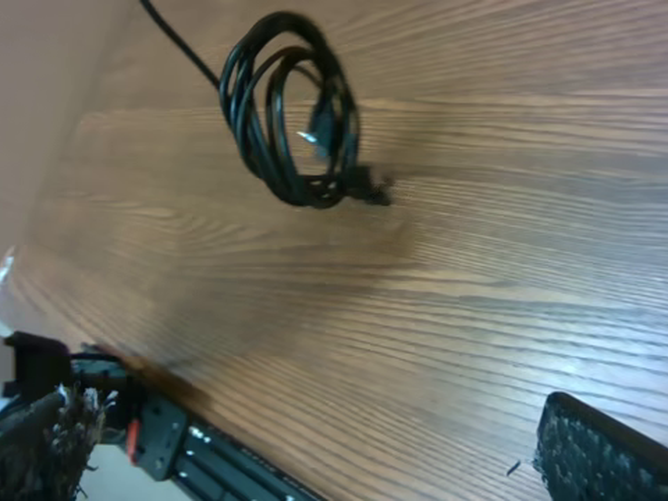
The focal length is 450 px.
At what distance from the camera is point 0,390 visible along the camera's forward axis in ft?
1.159

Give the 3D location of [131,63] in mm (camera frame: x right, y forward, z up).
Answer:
(-396, 863, 366)

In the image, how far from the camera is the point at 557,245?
1.087 feet

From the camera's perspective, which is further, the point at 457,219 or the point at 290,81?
the point at 290,81

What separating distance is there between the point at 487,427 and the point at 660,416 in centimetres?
10.1

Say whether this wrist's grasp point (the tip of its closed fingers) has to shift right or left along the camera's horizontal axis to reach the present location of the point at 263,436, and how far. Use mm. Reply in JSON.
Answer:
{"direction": "left", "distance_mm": 62}

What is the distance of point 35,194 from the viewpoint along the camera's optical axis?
891 mm

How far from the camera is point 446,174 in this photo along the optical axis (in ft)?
1.314

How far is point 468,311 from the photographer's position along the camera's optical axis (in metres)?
0.350

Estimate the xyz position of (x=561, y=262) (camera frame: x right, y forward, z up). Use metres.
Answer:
(0.163, 0.326, -0.008)

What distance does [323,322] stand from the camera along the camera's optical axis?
0.419m

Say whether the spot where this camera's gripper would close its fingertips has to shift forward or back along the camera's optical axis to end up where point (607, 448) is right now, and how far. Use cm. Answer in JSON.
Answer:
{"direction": "back", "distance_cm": 2.1}

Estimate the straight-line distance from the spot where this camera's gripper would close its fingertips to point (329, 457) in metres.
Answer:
0.309

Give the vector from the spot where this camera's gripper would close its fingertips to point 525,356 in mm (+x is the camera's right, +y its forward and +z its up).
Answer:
(137, 224, -40)

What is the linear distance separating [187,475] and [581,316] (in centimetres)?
36.9

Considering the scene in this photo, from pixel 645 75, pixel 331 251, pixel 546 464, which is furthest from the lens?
pixel 331 251

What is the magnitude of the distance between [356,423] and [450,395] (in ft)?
0.268

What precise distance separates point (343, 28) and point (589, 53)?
28.7cm

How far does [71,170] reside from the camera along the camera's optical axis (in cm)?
84.8

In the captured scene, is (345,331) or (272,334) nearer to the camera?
(345,331)

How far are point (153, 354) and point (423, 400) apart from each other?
0.343m

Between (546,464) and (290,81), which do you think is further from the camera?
(290,81)

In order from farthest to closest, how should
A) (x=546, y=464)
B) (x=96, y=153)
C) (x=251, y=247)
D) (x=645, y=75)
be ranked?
1. (x=96, y=153)
2. (x=251, y=247)
3. (x=645, y=75)
4. (x=546, y=464)

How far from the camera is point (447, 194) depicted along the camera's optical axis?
0.393 m

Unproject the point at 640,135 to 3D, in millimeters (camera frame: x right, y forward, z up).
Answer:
(219, 326, 82)

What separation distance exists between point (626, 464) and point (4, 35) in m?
1.077

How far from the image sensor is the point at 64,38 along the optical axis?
2.902 feet
